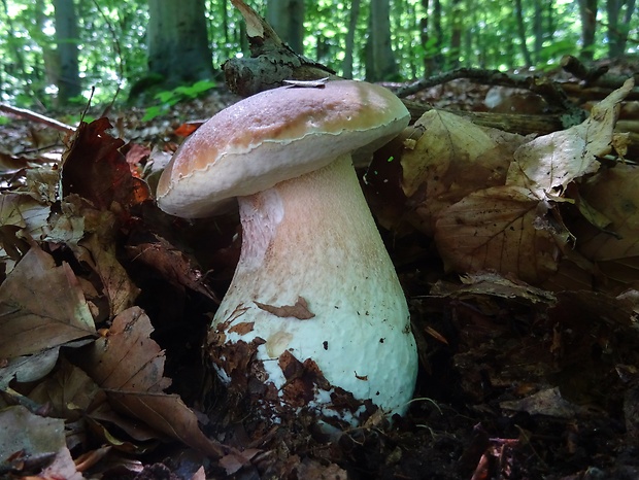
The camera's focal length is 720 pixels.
Measured from the camera, the closer of the brown mushroom cap and the curled dead leaf @ (498, 235) is the brown mushroom cap.
The distance from the camera to the dry brown leaf @ (142, 380) is 24.0 centimeters.
From where the picture was taken, the spot at (91, 265) is about 27.6 centimeters away.
The camera is separated from the spot at (403, 226) by 32.2 centimeters.
